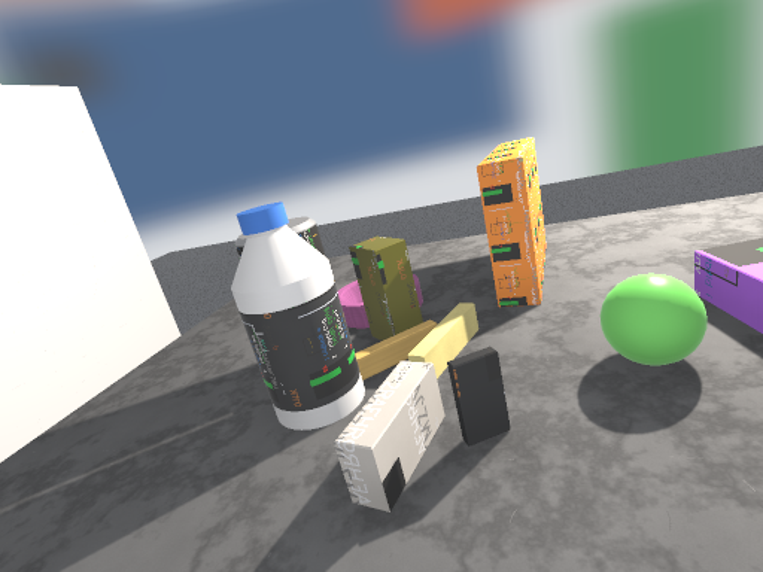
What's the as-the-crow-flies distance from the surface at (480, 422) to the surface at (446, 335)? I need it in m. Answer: 0.095 m.
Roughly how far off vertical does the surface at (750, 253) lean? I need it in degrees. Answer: 90 degrees.
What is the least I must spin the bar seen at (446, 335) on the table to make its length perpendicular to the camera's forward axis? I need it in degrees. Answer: 56 degrees.
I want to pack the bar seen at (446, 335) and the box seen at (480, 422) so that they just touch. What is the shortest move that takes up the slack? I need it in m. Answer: 0.062 m.
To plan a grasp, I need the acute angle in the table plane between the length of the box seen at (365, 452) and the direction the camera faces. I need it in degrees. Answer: 33 degrees.
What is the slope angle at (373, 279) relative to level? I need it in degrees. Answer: 89 degrees.
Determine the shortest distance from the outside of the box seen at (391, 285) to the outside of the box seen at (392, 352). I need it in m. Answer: 0.012 m.
